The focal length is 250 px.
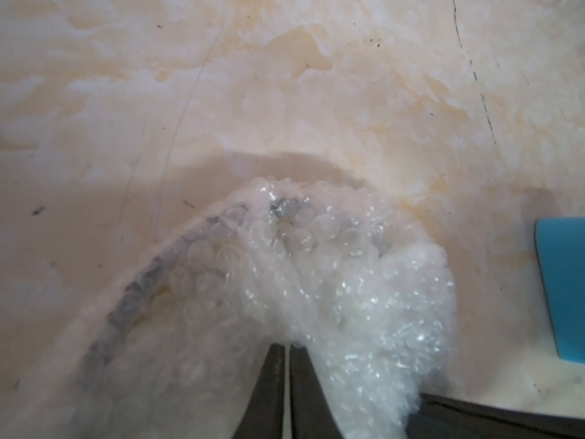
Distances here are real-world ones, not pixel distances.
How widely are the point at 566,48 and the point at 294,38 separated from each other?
0.360m

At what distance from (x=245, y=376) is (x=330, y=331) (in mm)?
36

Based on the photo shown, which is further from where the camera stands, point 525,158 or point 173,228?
point 525,158

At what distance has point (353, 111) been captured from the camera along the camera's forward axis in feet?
0.492

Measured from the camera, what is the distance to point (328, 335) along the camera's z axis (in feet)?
0.321

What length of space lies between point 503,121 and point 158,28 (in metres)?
0.263

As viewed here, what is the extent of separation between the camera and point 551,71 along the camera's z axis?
269 mm

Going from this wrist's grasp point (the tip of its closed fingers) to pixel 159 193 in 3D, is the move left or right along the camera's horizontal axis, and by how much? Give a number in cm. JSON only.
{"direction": "left", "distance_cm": 5.2}

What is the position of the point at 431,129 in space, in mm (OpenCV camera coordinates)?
(97, -59, 176)

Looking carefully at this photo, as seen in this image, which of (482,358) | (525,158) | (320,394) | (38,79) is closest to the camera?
(320,394)

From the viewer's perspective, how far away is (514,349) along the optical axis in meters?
0.176

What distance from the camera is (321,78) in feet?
0.472

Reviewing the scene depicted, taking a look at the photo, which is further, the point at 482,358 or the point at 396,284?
the point at 482,358

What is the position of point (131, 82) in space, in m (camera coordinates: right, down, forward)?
(-0.070, -0.056, 0.103)

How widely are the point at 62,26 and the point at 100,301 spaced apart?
0.346 feet

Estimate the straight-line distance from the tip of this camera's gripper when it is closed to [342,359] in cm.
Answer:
2.4

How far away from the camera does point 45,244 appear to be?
83 millimetres

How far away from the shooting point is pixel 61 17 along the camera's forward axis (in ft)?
0.315

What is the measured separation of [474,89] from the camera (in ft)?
0.675

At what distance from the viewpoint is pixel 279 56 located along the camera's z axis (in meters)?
0.135

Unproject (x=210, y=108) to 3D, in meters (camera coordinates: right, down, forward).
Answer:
(-0.039, -0.049, 0.115)

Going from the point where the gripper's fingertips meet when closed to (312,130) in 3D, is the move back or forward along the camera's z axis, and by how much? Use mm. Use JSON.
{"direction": "forward", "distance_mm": 40}

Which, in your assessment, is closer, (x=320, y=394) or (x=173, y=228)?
(x=320, y=394)

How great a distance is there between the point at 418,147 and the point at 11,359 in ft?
0.709

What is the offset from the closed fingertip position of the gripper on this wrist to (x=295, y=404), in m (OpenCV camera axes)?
(0.005, -0.003, -0.030)

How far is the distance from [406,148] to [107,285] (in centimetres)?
17.4

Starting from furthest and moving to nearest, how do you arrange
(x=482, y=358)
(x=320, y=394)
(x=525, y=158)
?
(x=525, y=158)
(x=482, y=358)
(x=320, y=394)
